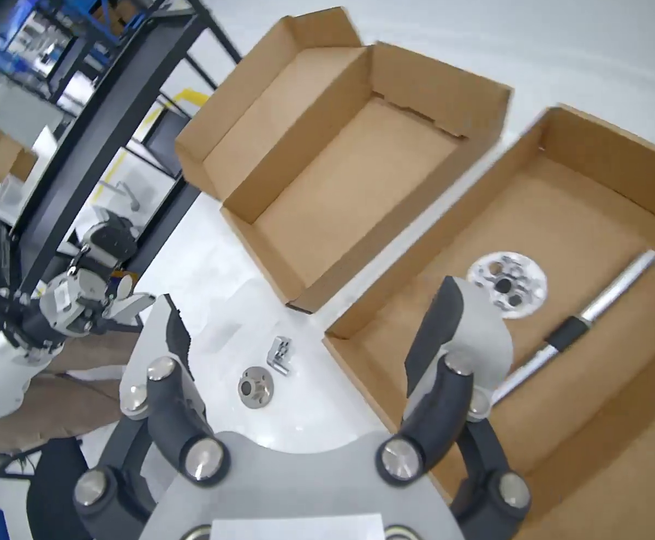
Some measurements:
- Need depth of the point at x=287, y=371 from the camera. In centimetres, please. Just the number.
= 35.1
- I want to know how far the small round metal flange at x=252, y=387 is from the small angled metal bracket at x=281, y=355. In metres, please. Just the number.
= 0.057
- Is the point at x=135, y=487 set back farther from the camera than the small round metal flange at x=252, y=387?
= no
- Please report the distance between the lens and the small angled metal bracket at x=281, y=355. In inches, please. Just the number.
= 14.2
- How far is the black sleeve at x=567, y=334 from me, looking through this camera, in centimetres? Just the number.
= 24.1
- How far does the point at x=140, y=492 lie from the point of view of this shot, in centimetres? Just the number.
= 6.4
